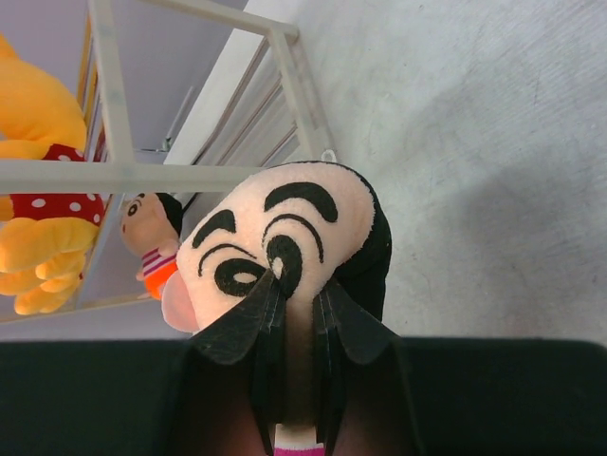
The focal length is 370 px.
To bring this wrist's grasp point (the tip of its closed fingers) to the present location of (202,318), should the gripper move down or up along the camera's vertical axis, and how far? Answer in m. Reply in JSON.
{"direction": "down", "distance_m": 0.020}

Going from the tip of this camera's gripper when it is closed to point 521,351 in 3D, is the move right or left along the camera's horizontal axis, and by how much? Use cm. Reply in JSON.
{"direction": "right", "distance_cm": 2.2}

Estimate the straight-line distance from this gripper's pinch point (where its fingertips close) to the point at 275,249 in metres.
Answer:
0.032

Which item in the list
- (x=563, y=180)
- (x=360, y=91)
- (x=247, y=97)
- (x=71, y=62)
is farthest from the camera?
(x=71, y=62)

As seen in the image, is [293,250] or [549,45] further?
[549,45]

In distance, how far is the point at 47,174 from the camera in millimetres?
213

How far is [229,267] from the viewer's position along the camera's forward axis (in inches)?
5.91

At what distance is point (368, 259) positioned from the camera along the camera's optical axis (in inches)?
5.70

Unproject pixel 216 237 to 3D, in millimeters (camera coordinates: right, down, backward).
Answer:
(-35, 4, -154)

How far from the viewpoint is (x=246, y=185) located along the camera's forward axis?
150mm

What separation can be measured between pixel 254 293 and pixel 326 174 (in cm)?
5.5

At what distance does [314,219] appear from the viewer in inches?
4.95

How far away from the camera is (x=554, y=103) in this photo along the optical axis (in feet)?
0.676

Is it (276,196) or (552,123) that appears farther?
(552,123)

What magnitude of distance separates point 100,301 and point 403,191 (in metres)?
0.521

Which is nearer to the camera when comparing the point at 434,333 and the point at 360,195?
the point at 360,195

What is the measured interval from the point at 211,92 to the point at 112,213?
0.355m

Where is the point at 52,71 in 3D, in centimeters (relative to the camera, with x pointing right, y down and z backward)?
(-35.9, -22.3, -53.3)

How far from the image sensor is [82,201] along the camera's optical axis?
302 millimetres

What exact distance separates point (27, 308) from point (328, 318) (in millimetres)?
500

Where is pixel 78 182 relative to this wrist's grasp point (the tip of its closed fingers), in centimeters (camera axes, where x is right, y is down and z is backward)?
(-13.2, -4.5, -7.4)

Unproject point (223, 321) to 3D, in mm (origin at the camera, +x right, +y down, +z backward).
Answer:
(-19, 23, -91)

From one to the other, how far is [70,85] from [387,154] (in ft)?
1.663

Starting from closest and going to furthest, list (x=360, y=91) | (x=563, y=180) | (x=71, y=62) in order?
(x=563, y=180) → (x=360, y=91) → (x=71, y=62)

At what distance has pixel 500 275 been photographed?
0.235 meters

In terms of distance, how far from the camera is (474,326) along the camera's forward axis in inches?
9.82

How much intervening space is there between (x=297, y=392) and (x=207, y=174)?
0.644ft
